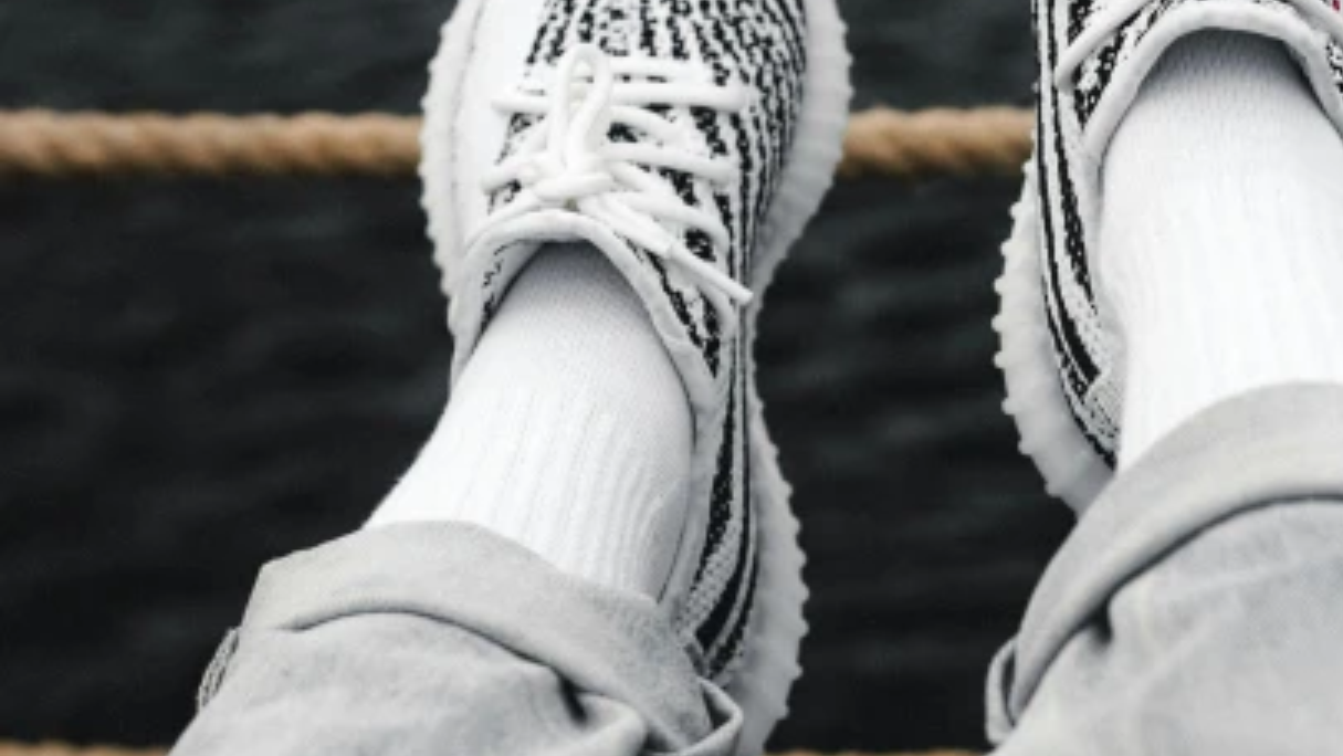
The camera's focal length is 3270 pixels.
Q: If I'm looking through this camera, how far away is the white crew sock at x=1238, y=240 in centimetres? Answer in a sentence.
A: The range from the camera to the white crew sock at x=1238, y=240 is 79.1 cm.
